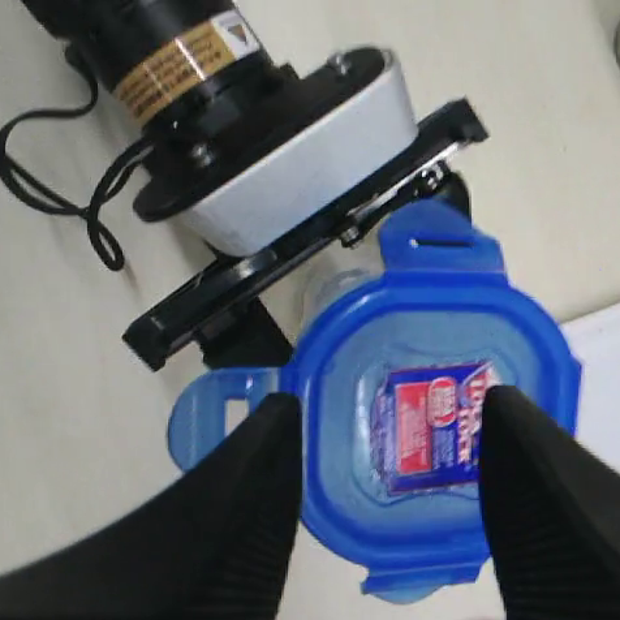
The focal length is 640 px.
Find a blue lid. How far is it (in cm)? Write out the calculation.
Pixel: (443, 311)
Endpoints: (305, 522), (494, 241)
Apparent size = √((494 − 305)² + (522 − 241)²) = 339 px
Actual size ≈ 8.8 cm
Distance from the camera = focal length × actual size ÷ apparent size = 640 × 8.8 ÷ 339 = 16.6 cm
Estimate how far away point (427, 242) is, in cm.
17.5
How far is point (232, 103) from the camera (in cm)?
19.0
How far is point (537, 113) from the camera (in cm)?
37.2
